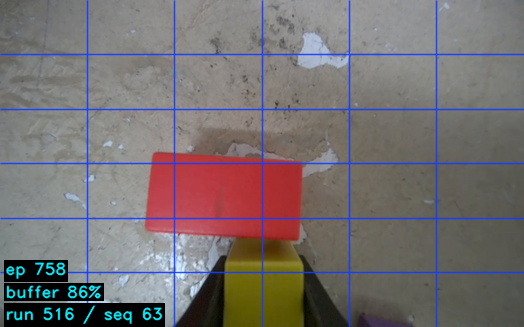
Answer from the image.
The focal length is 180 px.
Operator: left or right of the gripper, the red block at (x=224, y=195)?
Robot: Hmm, left.
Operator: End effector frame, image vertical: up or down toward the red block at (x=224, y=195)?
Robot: Up, in the camera frame.
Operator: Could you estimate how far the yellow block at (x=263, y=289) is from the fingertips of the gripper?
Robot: The fingertips are 26 mm from the yellow block at (x=263, y=289).
